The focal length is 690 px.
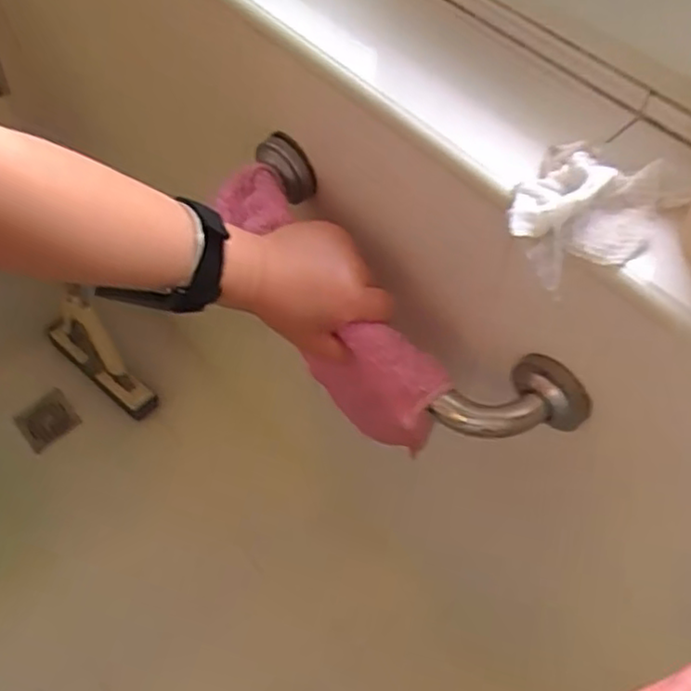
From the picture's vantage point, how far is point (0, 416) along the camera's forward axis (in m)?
1.443

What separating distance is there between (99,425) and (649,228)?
1323mm

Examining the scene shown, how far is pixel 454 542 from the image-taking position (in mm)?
1425

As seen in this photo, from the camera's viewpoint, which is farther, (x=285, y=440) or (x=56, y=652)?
(x=285, y=440)

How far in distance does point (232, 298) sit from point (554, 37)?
10.64 inches

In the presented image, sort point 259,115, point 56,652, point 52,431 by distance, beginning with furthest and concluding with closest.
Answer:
point 52,431, point 56,652, point 259,115

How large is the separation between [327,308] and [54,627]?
112.3cm

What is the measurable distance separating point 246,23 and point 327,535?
116.2 centimetres

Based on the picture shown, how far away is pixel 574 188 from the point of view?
1.246ft

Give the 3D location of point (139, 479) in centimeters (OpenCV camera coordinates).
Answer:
(-43.5, 28.3, 146.0)

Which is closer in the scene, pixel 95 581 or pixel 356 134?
pixel 356 134

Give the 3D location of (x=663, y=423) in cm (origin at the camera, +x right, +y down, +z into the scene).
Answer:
(52.2, 12.9, 113.4)

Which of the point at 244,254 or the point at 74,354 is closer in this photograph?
the point at 244,254

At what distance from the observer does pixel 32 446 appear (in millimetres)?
1399

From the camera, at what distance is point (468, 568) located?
140.2 centimetres

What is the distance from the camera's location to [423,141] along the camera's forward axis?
428mm

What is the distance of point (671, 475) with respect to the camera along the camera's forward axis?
3.851ft

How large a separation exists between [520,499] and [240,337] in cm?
67.8

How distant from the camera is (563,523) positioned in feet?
4.368

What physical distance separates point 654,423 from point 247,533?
2.725 feet

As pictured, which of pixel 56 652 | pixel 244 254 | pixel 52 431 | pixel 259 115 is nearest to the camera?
pixel 244 254

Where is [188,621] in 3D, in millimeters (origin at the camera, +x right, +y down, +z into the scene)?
(-312, 548, 1371)

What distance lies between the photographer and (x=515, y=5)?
0.453 meters
